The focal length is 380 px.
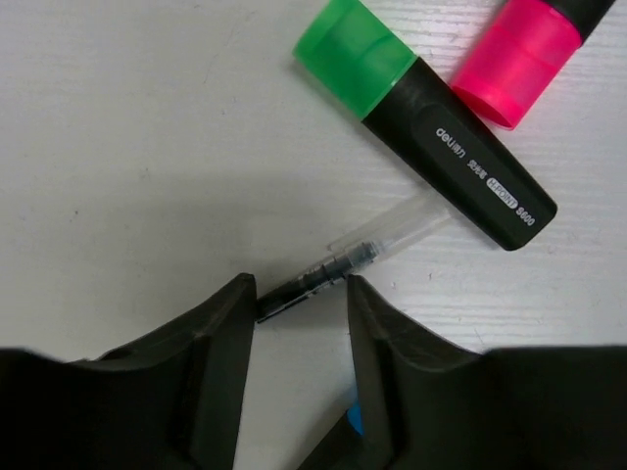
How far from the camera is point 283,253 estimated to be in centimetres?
15.3

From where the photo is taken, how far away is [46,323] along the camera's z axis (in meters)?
0.16

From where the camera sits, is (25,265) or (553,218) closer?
(553,218)

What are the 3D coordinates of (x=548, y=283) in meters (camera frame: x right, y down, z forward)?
(0.092, 0.017, 0.151)

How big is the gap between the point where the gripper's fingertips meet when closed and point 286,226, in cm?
2.2

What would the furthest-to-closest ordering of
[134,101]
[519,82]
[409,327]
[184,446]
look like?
[134,101] > [519,82] > [409,327] > [184,446]

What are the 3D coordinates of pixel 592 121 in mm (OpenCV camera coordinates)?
(99, -42, 136)

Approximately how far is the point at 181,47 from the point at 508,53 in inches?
4.36

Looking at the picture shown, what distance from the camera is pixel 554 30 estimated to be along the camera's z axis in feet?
0.37

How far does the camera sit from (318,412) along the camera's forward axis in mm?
169

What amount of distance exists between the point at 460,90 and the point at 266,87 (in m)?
0.07

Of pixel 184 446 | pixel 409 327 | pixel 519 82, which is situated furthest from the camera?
pixel 519 82

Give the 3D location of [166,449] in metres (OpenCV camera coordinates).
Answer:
(-0.026, 0.036, 0.065)

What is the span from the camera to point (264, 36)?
0.444 ft

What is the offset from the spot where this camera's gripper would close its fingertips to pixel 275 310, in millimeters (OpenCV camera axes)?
(-10, 12, 4)

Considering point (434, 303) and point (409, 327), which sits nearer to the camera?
point (409, 327)

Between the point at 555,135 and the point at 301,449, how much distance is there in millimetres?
167

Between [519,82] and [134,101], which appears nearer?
[519,82]

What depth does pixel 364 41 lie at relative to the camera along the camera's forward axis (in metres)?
0.12

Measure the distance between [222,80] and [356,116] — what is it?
5.0 cm

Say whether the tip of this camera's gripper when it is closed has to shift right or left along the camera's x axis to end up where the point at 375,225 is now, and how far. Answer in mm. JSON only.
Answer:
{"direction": "right", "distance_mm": 29}

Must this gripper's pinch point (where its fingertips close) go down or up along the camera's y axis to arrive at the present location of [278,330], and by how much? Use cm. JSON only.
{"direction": "down", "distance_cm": 2.1}

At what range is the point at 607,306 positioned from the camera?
5.98 inches

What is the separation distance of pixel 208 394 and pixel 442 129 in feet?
0.34

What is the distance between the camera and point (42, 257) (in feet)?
0.52

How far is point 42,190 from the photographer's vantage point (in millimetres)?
151

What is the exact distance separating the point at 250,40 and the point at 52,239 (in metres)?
0.11
